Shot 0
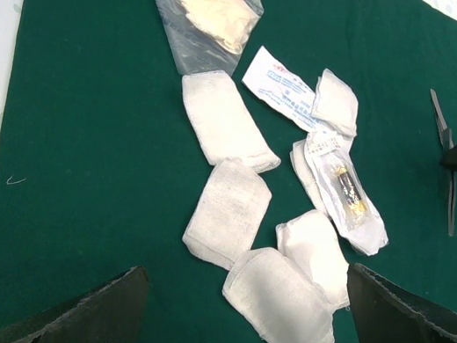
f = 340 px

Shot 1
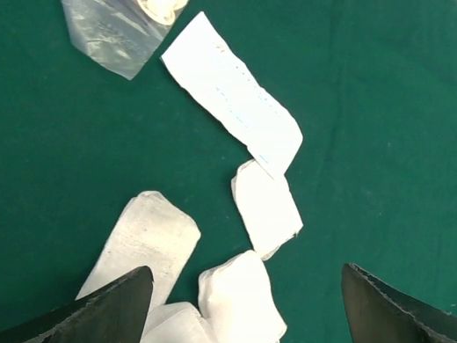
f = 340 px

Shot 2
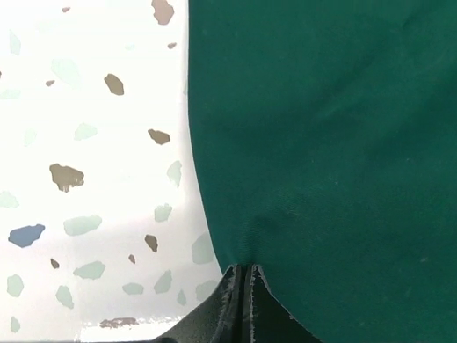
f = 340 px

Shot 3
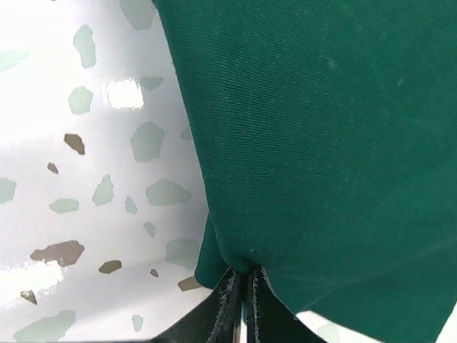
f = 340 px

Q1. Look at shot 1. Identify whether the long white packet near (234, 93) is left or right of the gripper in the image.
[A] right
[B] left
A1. B

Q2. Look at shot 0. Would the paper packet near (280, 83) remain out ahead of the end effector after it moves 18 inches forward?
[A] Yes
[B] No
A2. B

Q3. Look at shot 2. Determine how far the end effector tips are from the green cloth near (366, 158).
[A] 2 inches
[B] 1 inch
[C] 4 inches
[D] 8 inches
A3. C

